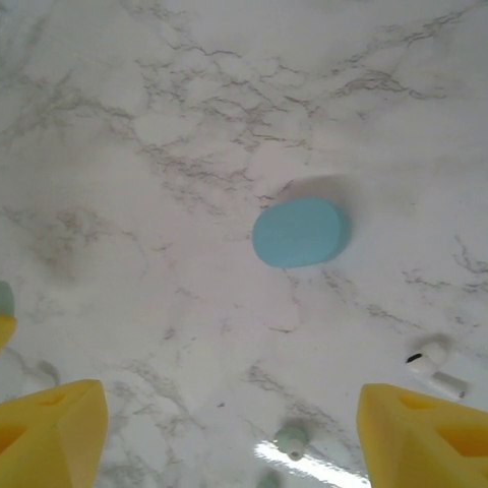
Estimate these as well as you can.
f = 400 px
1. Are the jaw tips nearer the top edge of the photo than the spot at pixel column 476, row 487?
yes
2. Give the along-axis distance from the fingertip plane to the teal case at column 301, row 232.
15.6 centimeters
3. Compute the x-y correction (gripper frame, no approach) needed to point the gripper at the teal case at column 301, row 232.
4.2 centimeters right / 2.6 centimeters down
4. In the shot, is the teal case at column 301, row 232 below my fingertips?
no
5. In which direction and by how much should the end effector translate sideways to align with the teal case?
4.2 centimeters right
